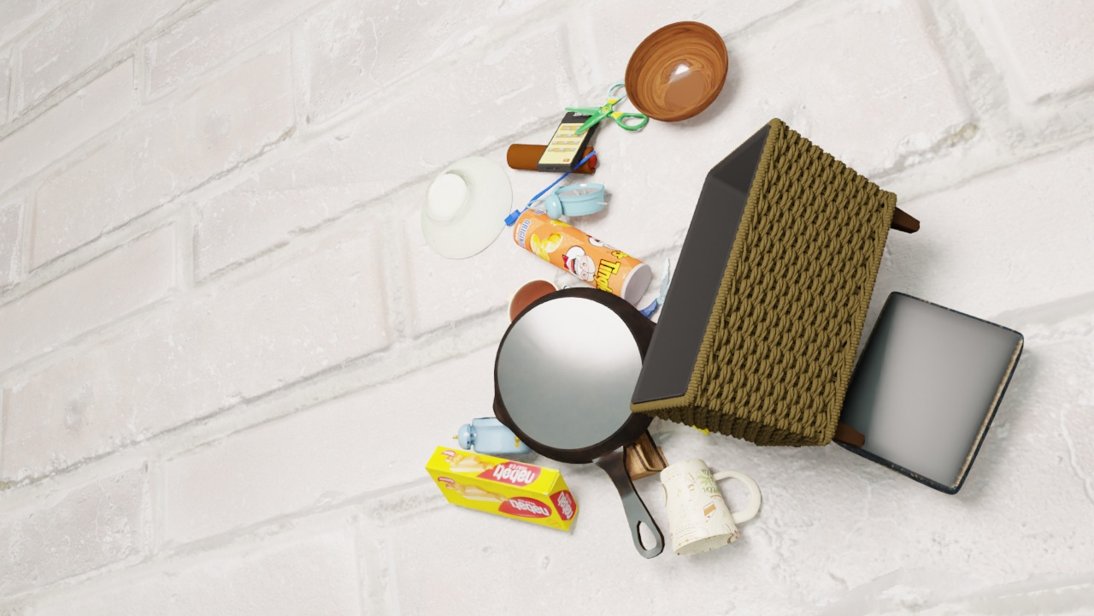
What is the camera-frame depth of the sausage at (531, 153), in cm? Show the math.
Edge pixels: (506, 157), (597, 161)
Actual size across the line of sight ≈ 14.0 cm
Apparent size = √((597 - 506)² + (161 - 157)²) = 91 px
Focal length ≈ 780 px
Distance = focal length × actual size / apparent size = 780 × 14.0 / 91 = 120.0 cm
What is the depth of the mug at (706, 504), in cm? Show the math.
Edge pixels: (665, 506), (761, 506)
Actual size across the line of sight ≈ 11.7 cm
Apparent size = 761 - 665 = 96 px
Distance = focal length × actual size / apparent size = 780 × 11.7 / 96 = 95.1 cm
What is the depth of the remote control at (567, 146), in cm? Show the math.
Edge pixels: (586, 114), (552, 172)
Actual size across the line of sight ≈ 10.0 cm
Apparent size = √((586 - 552)² + (172 - 114)²) = 67 px
Distance = focal length × actual size / apparent size = 780 × 10.0 / 67 = 116.4 cm
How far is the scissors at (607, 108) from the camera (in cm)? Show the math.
Edge pixels: (566, 111), (623, 83)
Actual size across the line of sight ≈ 9.5 cm
Apparent size = √((623 - 566)² + (111 - 83)²) = 64 px
Distance = focal length × actual size / apparent size = 780 × 9.5 / 64 = 115.8 cm
